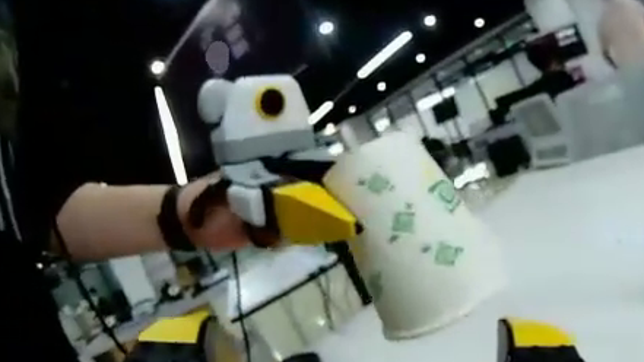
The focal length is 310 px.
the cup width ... 2.1 in.
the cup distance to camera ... 4.7 in.
